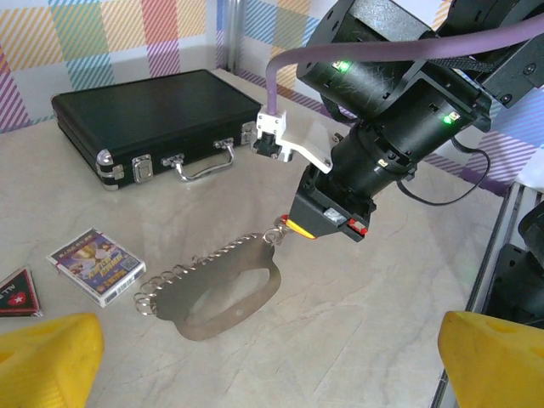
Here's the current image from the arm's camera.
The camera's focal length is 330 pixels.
Who is nearer to the camera, the surface at 332,289 or the surface at 399,87? the surface at 399,87
Estimate how far the surface at 76,140 lies from the surface at 399,87 in the physical scene. 46.6 centimeters
Work out whether the surface at 59,91 or the surface at 76,140 is the more distant one. the surface at 59,91
How far does the surface at 332,289 sit from the surface at 59,91? 59.8 centimeters
What's the as-the-crow-flies distance from the surface at 87,144 to the surface at 375,216? 42.8 centimeters
does the surface at 262,201 sit further than 20 centimeters away from the lens
Return a boolean. true
Estimate the camera's range to the surface at 87,144. 45.6 centimeters
